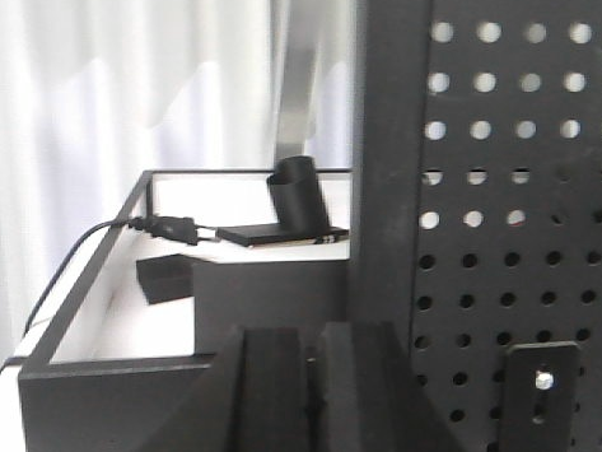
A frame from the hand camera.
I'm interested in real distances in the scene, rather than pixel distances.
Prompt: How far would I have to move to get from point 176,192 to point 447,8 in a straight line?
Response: ~48.6 centimeters

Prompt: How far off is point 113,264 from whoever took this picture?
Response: ~43.7 centimeters

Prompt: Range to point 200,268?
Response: ~28.1 centimeters

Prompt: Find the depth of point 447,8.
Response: ~20.2 centimeters

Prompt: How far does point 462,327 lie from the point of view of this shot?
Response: ~23.6 centimeters

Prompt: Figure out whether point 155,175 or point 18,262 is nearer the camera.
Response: point 155,175

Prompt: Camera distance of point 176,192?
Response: ~65.3 centimeters

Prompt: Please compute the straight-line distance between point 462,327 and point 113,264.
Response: ~27.7 centimeters

